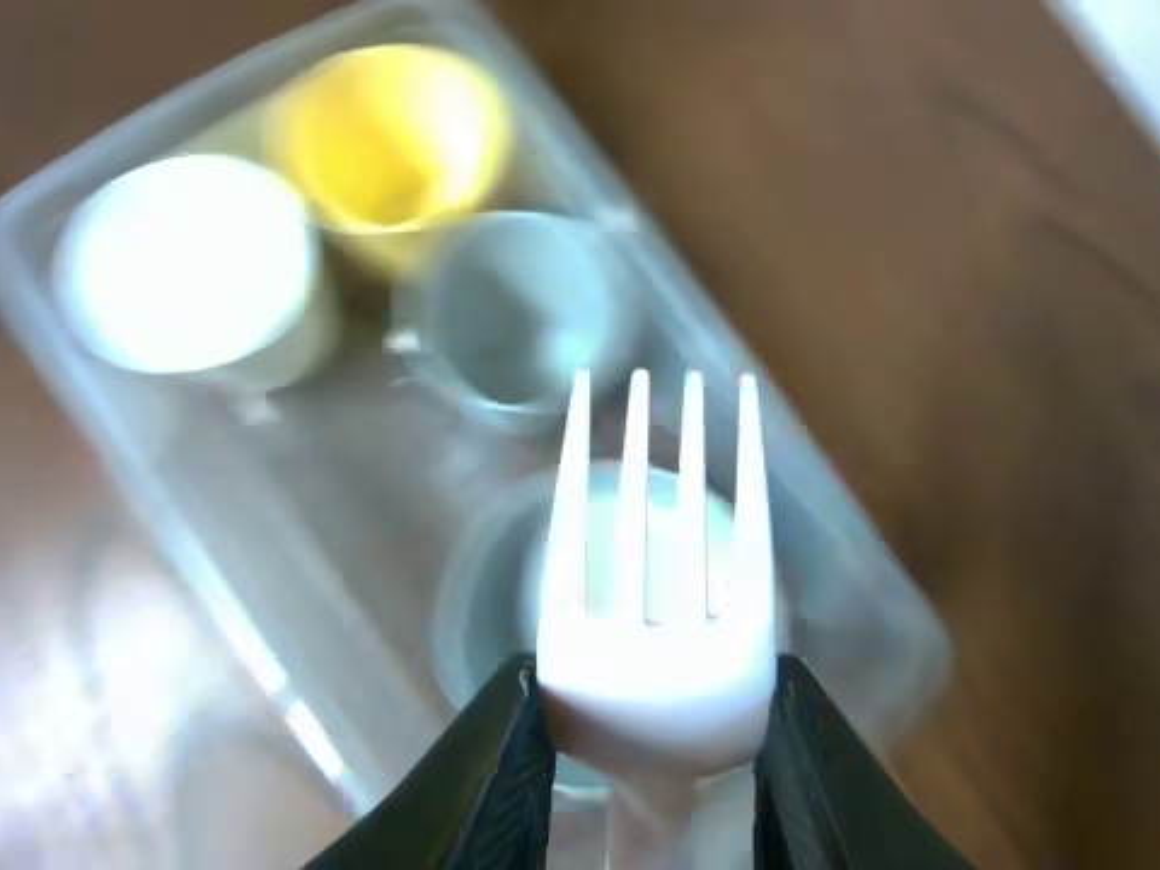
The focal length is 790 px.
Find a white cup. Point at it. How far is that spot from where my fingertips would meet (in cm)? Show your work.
Where the fingertips would meet: pixel (643, 720), depth ≈ 9.5 cm
White cup: pixel (194, 293), depth ≈ 27.4 cm
Ahead = object depth − fingertip depth = 27.4 − 9.5 = 17.9 cm
Right of the fingertips ≈ -15.8 cm
Down from the fingertips ≈ -8.4 cm
Straight-line distance = √(ahead² + right² + down²) = √(17.9² + (-15.8)² + (-8.4)²) = 25.3 cm
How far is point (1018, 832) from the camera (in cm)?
36.1
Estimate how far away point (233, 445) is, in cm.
34.7
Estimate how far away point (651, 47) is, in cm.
41.0
